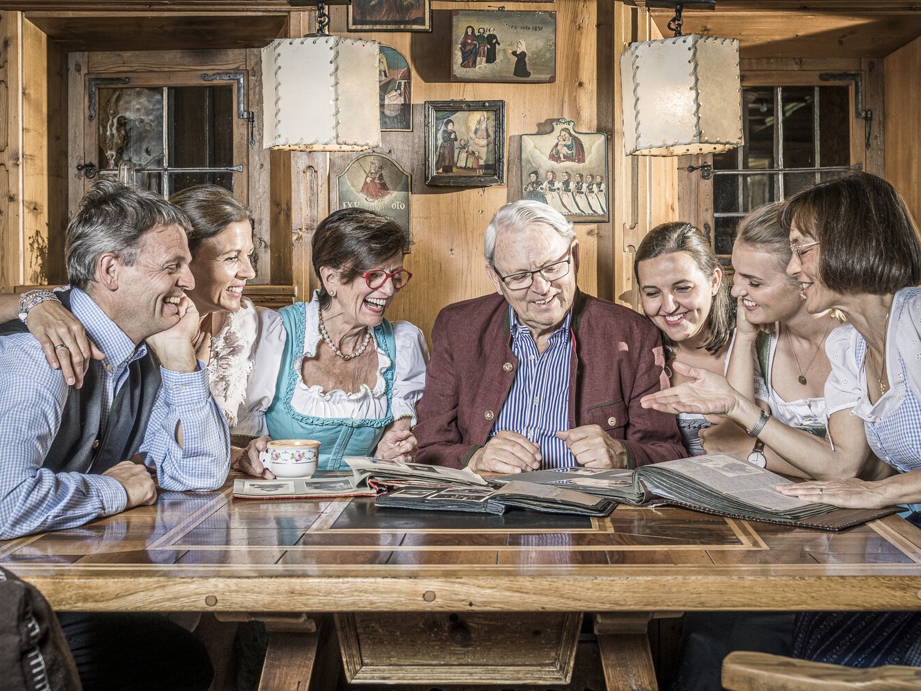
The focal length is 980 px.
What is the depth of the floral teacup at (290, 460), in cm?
222.7
